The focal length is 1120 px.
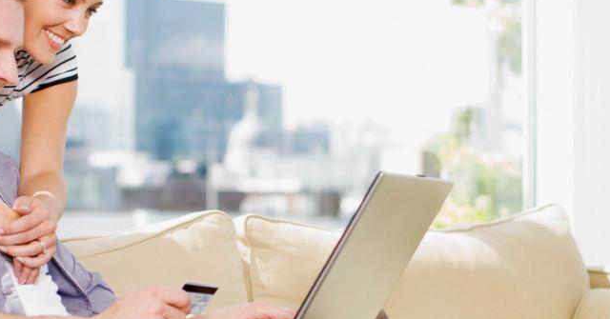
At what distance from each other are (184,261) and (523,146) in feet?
6.51

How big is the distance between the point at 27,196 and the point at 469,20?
8.28 feet

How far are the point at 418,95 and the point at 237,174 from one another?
73 cm

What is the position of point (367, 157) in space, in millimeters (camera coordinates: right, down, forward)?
(224, -7, 4026)

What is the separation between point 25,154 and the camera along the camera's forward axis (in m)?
2.11

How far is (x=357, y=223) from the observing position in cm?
159

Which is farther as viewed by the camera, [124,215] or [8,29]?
[124,215]

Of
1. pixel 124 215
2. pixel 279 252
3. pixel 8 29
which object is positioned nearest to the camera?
pixel 8 29

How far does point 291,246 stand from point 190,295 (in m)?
0.79

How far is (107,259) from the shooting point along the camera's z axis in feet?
7.60

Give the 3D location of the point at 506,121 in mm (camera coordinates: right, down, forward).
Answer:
(737, -139, 4080)

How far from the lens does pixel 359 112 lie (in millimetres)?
3989

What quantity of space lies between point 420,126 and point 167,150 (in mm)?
964

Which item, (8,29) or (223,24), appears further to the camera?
(223,24)

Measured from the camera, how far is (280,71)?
12.6ft

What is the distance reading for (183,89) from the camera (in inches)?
145

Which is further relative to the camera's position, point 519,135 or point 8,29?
point 519,135

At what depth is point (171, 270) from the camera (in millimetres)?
2366

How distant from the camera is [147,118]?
141 inches

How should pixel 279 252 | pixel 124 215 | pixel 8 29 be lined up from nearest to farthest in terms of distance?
pixel 8 29, pixel 279 252, pixel 124 215

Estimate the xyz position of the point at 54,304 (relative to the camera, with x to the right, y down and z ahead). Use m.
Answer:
(-0.39, 0.23, 1.78)

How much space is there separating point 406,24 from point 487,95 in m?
0.40

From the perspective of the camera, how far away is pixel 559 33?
12.9 feet
